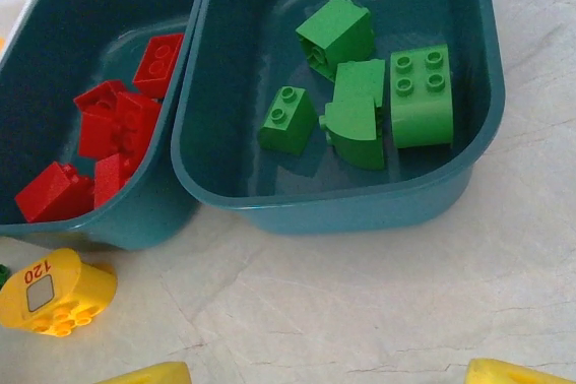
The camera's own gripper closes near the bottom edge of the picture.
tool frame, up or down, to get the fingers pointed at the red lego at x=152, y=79 up
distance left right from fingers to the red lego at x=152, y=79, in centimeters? left 13.1
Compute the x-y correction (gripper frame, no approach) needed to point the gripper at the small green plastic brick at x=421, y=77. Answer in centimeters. right 5.2 / up 5.2
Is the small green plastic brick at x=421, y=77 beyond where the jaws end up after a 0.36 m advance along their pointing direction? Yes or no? no
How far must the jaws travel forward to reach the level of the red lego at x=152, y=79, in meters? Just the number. 0.255
